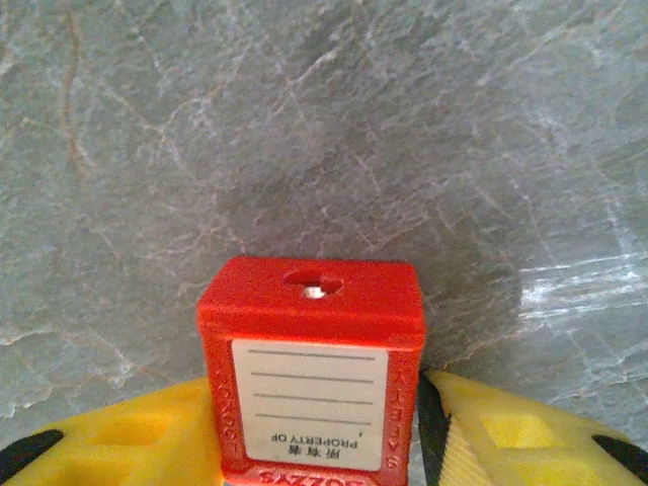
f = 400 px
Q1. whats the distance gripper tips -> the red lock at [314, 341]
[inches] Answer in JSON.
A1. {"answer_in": 1.2}

